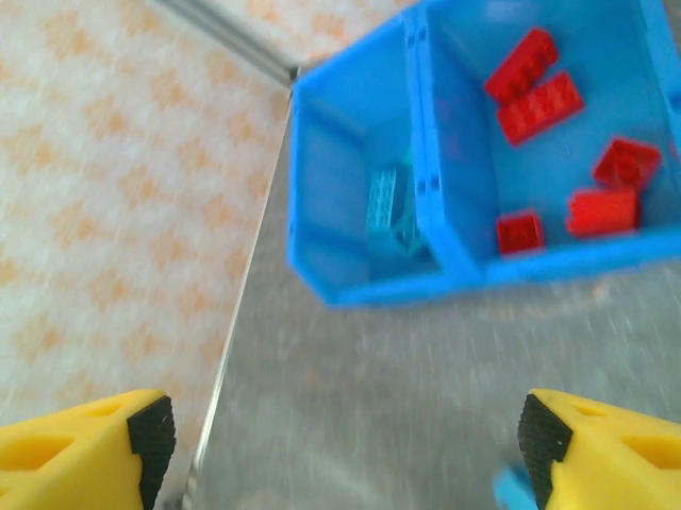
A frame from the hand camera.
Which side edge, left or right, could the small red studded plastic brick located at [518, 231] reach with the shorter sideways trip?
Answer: Right
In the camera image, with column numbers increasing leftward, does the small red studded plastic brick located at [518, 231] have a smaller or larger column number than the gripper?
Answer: Smaller
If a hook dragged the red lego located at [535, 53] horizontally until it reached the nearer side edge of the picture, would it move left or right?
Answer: Right
